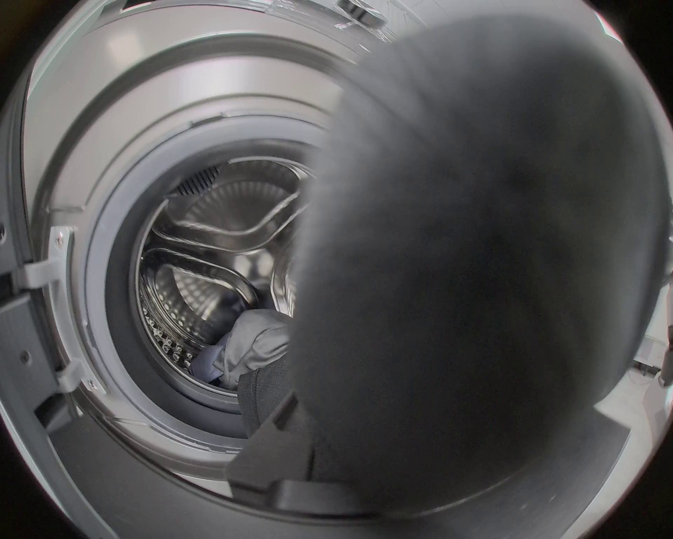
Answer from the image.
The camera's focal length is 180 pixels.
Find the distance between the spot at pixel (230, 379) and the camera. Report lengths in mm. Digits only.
228
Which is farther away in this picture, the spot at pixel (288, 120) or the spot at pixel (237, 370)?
spot at pixel (237, 370)
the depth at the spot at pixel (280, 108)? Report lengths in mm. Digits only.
103
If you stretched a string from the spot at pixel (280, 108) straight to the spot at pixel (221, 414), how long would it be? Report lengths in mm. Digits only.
312
